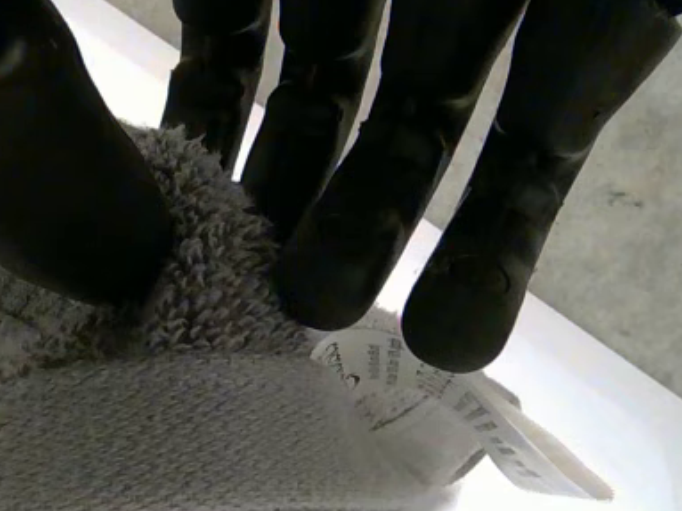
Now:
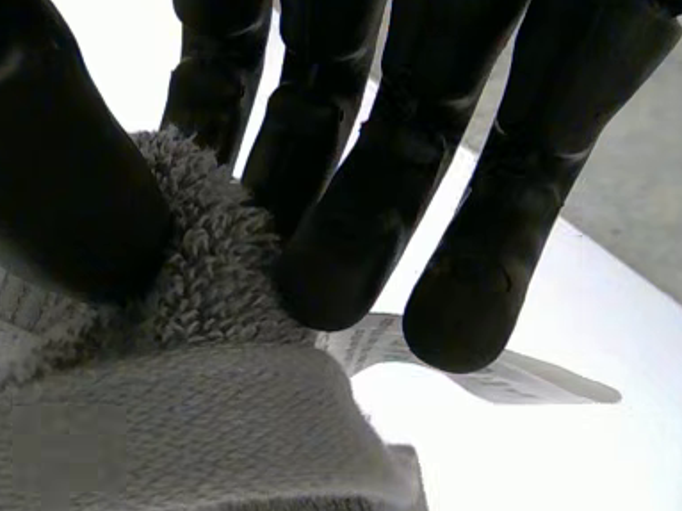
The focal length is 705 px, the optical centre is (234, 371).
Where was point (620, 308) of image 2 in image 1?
[553, 336]
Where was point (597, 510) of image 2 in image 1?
[602, 510]
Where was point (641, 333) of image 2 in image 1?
[579, 359]
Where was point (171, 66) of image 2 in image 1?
hidden
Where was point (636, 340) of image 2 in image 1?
[577, 364]
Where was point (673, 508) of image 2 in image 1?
out of view
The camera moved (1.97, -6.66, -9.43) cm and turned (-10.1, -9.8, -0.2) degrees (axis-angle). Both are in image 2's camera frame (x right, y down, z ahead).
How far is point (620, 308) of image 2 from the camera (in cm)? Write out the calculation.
Same point in image 1: (553, 336)
Lens distortion: small
Corrected for the turn = (553, 336) rotated by (10.1, 9.8, 0.2) degrees = (724, 200)
Parallax in y = 200 - 308 = -108 px
Pixels from centre = 200 - 371 = -171 px
Depth = (focal length · move down - pixels from centre · move ahead) / parallax = (705 · (-6.66) - (-171) · (-9.43)) / (-108) = (-4695.3 - 1612.53) / (-108) = -6307.83 / (-108) = 58.4 cm
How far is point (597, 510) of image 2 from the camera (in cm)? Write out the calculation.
Same point in image 1: (602, 510)
Lens distortion: small
Corrected for the turn = (602, 510) rotated by (10.1, 9.8, 0.2) degrees = (762, 394)
Parallax in x = 762 - 597 = 165 px
Pixels from centre = 762 - 234 = 528 px
Depth = (focal length · move right - pixels from centre · move ahead) / parallax = (705 · 1.97 - 528 · (-9.43)) / 165 = (1388.85 - (-4979.04)) / 165 = 6367.89 / 165 = 38.6 cm
